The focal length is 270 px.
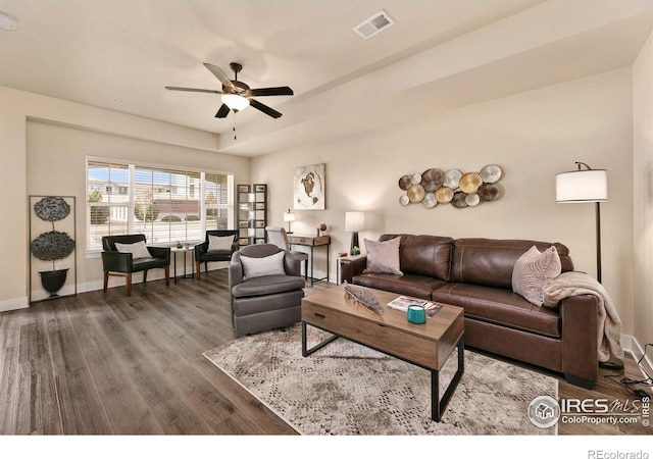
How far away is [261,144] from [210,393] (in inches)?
175

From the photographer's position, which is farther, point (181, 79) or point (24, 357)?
point (181, 79)

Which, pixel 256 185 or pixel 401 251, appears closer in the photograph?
pixel 401 251

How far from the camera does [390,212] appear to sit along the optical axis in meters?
4.19

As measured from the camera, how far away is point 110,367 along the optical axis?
222 centimetres

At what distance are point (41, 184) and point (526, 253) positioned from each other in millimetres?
6335

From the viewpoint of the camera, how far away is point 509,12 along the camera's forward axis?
2.26 meters

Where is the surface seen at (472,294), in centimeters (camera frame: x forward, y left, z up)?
(249, -134, -59)

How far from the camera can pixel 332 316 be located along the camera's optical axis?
2172 mm

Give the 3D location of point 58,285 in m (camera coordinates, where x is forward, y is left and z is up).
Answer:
(4.00, 3.96, -0.82)

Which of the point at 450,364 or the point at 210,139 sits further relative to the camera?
the point at 210,139

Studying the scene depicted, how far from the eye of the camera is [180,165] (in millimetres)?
5496

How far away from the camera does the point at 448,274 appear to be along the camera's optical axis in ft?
10.2

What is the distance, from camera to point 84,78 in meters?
3.34

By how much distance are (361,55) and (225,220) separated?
4702 millimetres

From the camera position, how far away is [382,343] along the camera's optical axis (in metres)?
1.87

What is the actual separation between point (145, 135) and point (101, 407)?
446 centimetres

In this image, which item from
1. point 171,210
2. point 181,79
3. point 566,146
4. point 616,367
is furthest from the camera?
point 171,210

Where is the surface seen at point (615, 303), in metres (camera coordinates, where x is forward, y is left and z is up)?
(2.61, -2.78, -0.71)

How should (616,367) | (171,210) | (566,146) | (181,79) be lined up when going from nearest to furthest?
1. (616,367)
2. (566,146)
3. (181,79)
4. (171,210)

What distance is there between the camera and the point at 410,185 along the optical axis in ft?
12.9

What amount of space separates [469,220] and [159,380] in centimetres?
360

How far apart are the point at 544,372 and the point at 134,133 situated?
6.22 m
